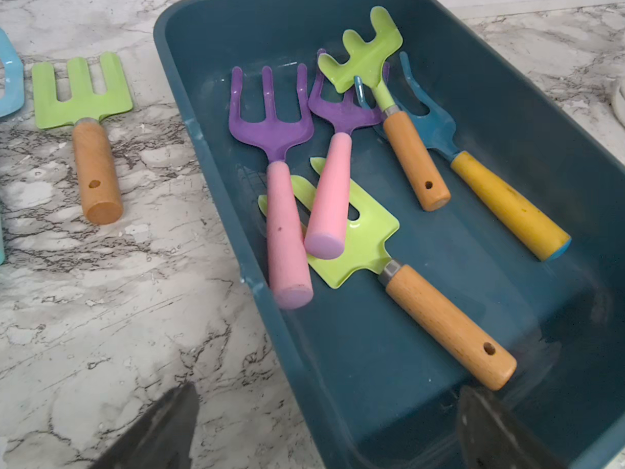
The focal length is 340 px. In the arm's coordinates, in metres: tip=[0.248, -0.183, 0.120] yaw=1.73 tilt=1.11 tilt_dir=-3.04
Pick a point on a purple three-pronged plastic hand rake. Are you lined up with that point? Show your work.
Purple three-pronged plastic hand rake: at (274, 135)
Going straight down, the gripper lands at: (311, 422)
Error right in the picture ≈ -0.030 m
Error up in the picture ≈ 0.194 m
Picture right, in the arm's axes = (cos(yaw), sin(yaw)) = (cos(1.73), sin(1.73)) = (-0.159, 0.987)
Picture up, in the arm's axes = (-sin(yaw), cos(yaw)) = (-0.987, -0.159)
Move = error right × picture right + error up × picture up = -0.030 × (-0.159, 0.987) + 0.194 × (-0.987, -0.159) = (-0.187, -0.060) m
Target = tip + move = (0.248, -0.183) + (-0.187, -0.060) = (0.061, -0.243) m
Length of the move = √((-0.187)² + (-0.060)²) = 0.196 m
Lined up (within 0.02 m)? 0.196 ≥ 0.02, so no
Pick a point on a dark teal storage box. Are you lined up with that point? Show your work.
Dark teal storage box: at (608, 321)
Going straight down, the gripper lands at: (311, 422)
Error right in the picture ≈ 0.198 m
Error up in the picture ≈ 0.062 m
Picture right, in the arm's axes = (cos(yaw), sin(yaw)) = (cos(1.73), sin(1.73)) = (-0.159, 0.987)
Picture up, in the arm's axes = (-sin(yaw), cos(yaw)) = (-0.987, -0.159)
Move = error right × picture right + error up × picture up = 0.198 × (-0.159, 0.987) + 0.062 × (-0.987, -0.159) = (-0.093, 0.186) m
Target = tip + move = (0.248, -0.183) + (-0.093, 0.186) = (0.155, 0.003) m
Length of the move = √((-0.093)² + 0.186²) = 0.208 m
Lined up (within 0.02 m)? 0.208 ≥ 0.02, so no
